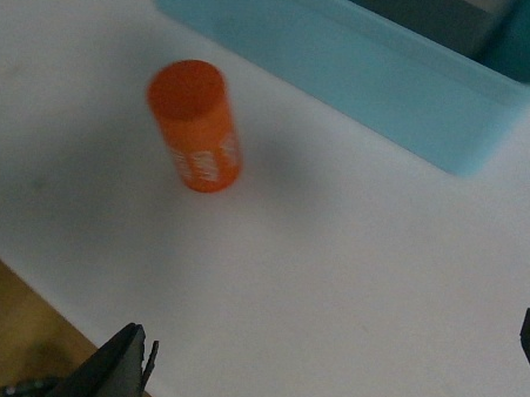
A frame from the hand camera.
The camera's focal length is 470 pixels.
What does the cylinder measure across?
A) 42 mm
B) 23 mm
A
Range to the cylinder?
A) 406 mm
B) 257 mm
B
